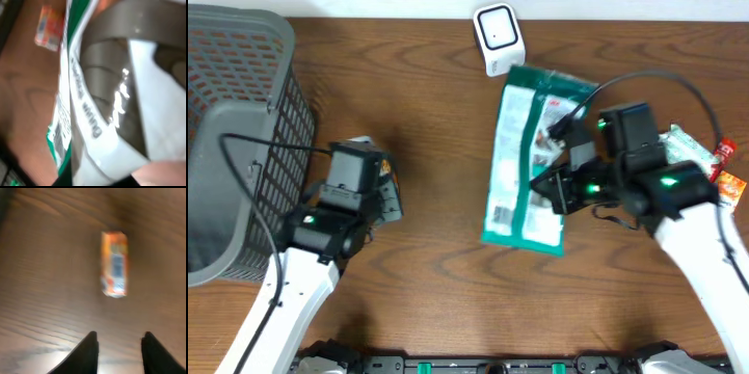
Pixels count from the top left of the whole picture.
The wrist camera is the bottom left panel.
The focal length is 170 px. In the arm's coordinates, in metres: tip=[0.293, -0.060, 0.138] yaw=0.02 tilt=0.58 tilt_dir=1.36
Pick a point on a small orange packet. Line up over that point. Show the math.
Small orange packet: at (115, 270)
Where the gripper would land: (101, 315)
Offset right in the picture ≈ 0.011 m
Offset up in the picture ≈ 0.057 m
Picture right, in the arm's axes = (cos(yaw), sin(yaw)) = (cos(0.02), sin(0.02)) = (1.000, 0.020)
Picture up, in the arm's axes = (-sin(yaw), cos(yaw)) = (-0.020, 1.000)
Move = offset right × picture right + offset up × picture up = 0.011 × (1.000, 0.020) + 0.057 × (-0.020, 1.000) = (0.010, 0.057) m
Goal = tip + move = (0.293, -0.060) + (0.010, 0.057) = (0.303, -0.003) m
Distance to move = √(0.010² + 0.057²) = 0.058 m
Lined up before the move (within 0.02 m)? 0.058 ≥ 0.02, so no
